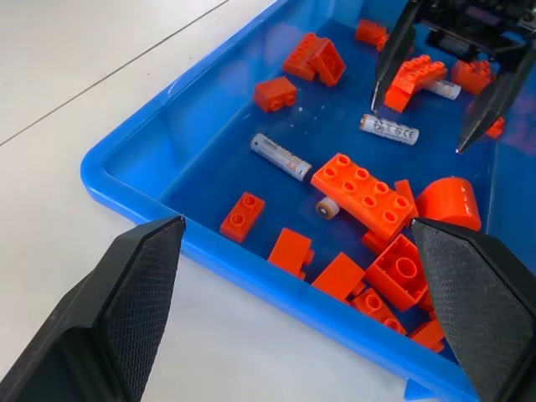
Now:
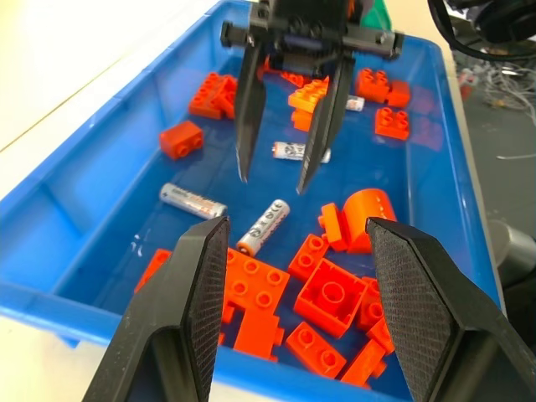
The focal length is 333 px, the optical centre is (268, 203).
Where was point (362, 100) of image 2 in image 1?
[458, 88]
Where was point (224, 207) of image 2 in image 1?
[309, 166]
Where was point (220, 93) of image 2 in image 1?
[319, 54]
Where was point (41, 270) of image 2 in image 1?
[146, 187]
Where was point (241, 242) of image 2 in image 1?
[322, 203]
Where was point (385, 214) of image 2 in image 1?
[468, 205]
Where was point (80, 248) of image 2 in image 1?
[176, 176]
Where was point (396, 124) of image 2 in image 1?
hidden
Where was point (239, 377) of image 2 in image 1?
[329, 316]
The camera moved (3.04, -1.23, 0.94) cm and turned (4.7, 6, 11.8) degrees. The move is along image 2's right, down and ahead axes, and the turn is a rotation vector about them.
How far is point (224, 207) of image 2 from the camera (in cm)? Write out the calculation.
Same point in image 1: (309, 166)
Lens distortion: small
Without the rotation = (309, 166) rotated by (-4.7, -6, -11.8) degrees = (268, 190)
Disparity in x = 268 - 224 = 44 px
Pixels from centre = 268 - 268 = 0 px
Depth = (focal length * move right - pixels from centre * move ahead) / disparity = (333 * 3.04 - 0 * 0.94) / 44 = (1012.32 - 0) / 44 = 1012.32 / 44 = 23.0 cm
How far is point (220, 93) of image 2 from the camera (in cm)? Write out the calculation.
Same point in image 1: (319, 54)
Lens distortion: small
Without the rotation = (319, 54) rotated by (-4.7, -6, -11.8) degrees = (255, 83)
Disparity in x = 255 - 220 = 35 px
Pixels from centre = 255 - 268 = -13 px
Depth = (focal length * move right - pixels from centre * move ahead) / disparity = (333 * 3.04 - (-13) * 0.94) / 35 = (1012.32 - (-12.22)) / 35 = 1024.54 / 35 = 29.3 cm
